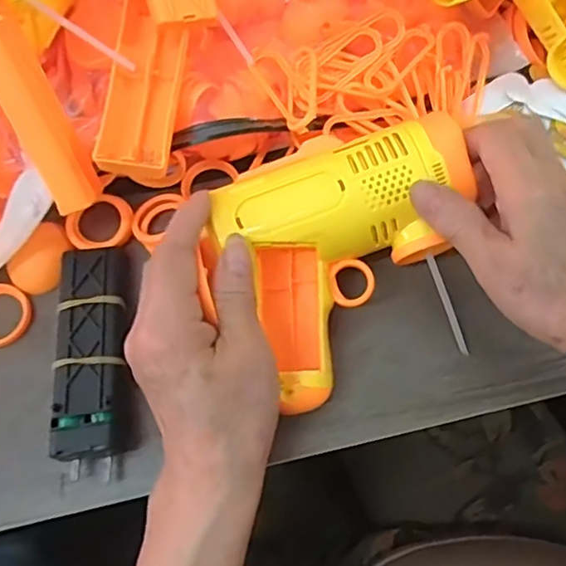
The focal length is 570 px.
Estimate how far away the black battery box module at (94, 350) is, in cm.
29.4
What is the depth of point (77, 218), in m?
0.31
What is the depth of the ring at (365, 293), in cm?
29.3
